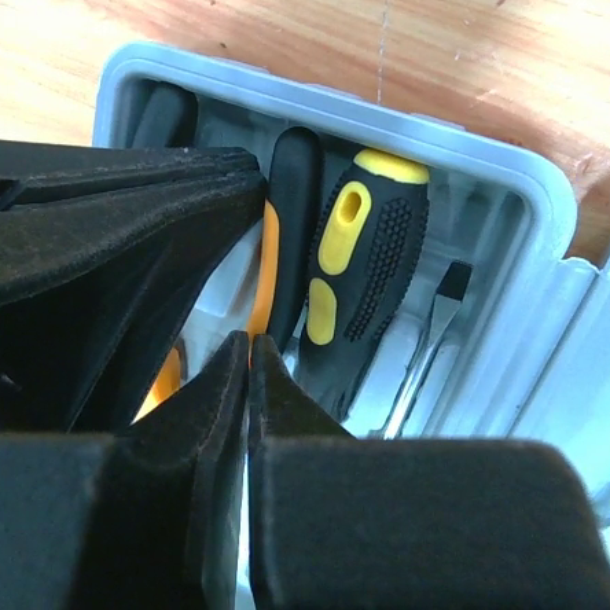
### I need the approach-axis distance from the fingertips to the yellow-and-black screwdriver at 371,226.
0.5 centimetres

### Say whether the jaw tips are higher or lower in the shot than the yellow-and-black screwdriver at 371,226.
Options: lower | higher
lower

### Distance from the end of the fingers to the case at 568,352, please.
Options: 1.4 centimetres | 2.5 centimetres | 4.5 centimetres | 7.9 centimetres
7.9 centimetres

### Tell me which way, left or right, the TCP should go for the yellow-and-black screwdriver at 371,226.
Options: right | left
right

